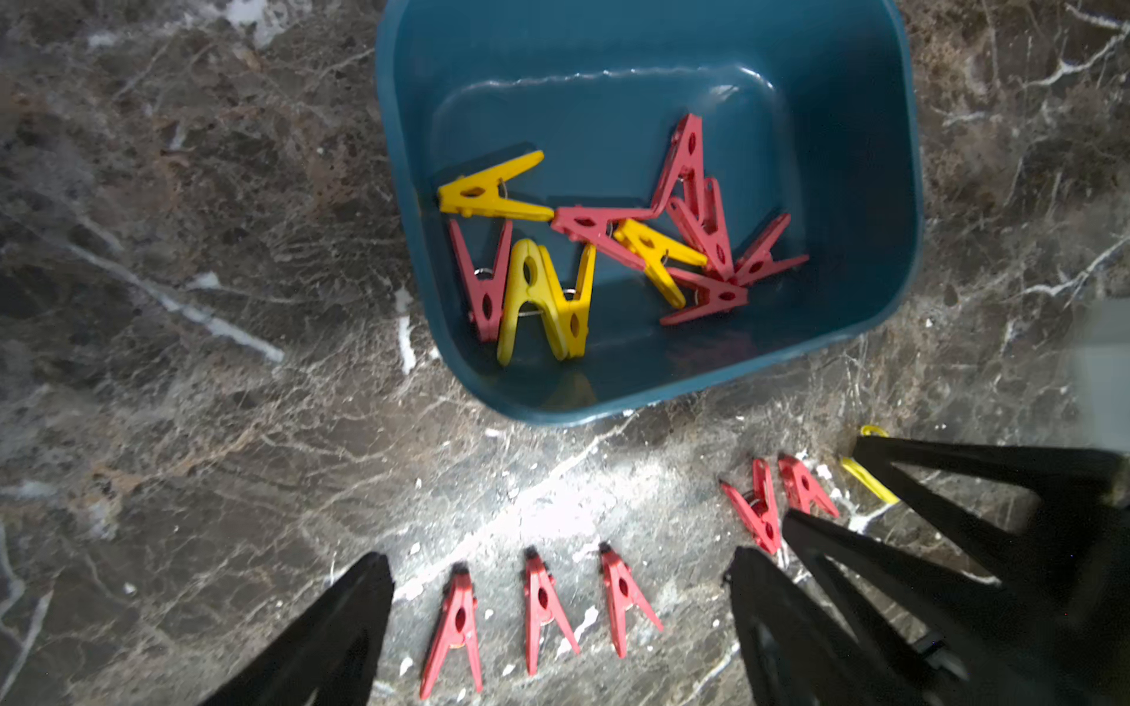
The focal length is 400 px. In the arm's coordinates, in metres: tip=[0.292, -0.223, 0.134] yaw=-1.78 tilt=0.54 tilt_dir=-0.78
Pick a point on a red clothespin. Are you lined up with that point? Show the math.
Red clothespin: at (457, 633)
Where the gripper would land: (485, 441)
Offset right in the picture ≈ -0.016 m
Offset up in the picture ≈ -0.086 m
Picture right, in the arm's axes = (cos(yaw), sin(yaw)) = (cos(-1.78), sin(-1.78)) = (-0.208, -0.978)
Picture up, in the arm's axes = (-sin(yaw), cos(yaw)) = (0.978, -0.208)
Move = offset right · picture right + offset up · picture up = -0.016 · (-0.208, -0.978) + (-0.086) · (0.978, -0.208) = (-0.081, 0.034) m
Goal = tip + move = (0.292, -0.223) + (-0.081, 0.034) = (0.211, -0.189) m
Distance to move = √((-0.081)² + 0.034²) = 0.088 m
Lined up (within 0.02 m)? 0.088 ≥ 0.02, so no
